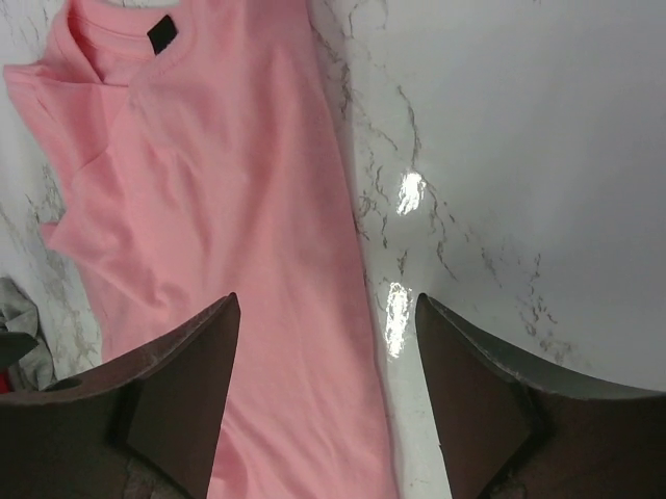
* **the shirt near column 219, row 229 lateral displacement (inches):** left: 2.0
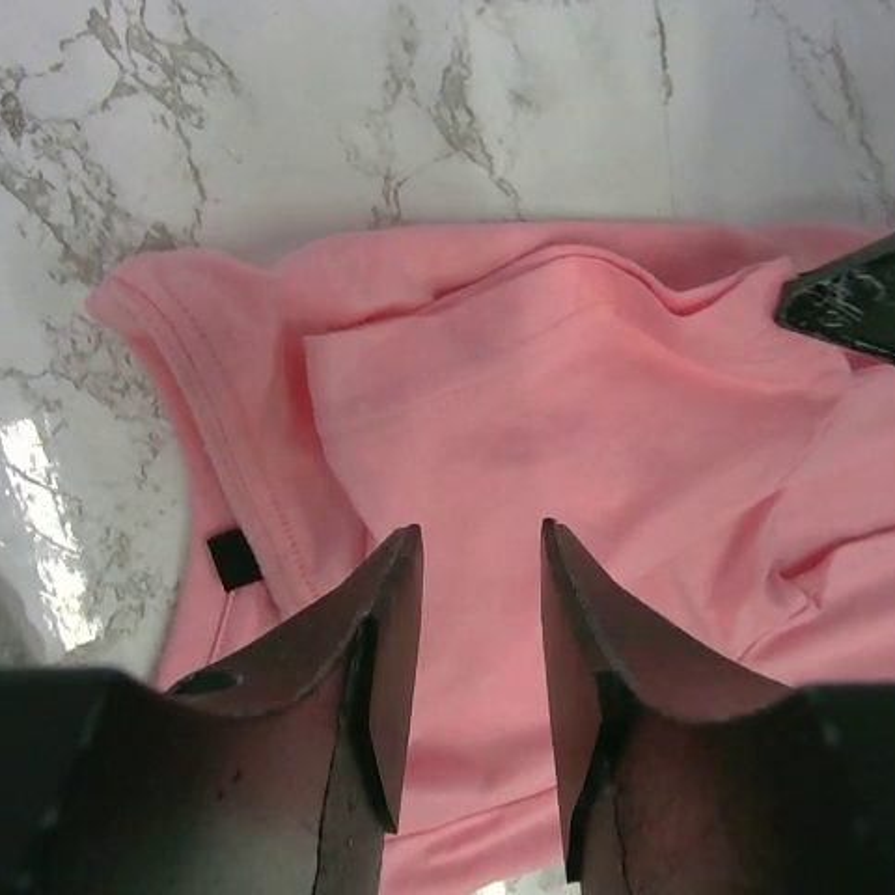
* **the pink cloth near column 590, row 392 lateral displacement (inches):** right: 1.3
